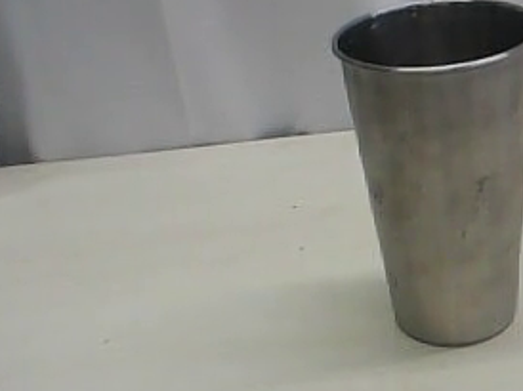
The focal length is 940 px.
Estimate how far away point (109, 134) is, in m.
0.685
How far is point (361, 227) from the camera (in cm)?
56.3
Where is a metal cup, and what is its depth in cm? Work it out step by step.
Location: (441, 229)
Endpoints: (429, 2), (504, 329)
Span in pixels = √((504 - 429)² + (329 - 2)²) = 335 px
Physical span ≈ 16.0 cm
Depth = focal length × physical span / span in pixels = 940 × 16.0 / 335 = 44.9 cm
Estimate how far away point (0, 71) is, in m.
0.656
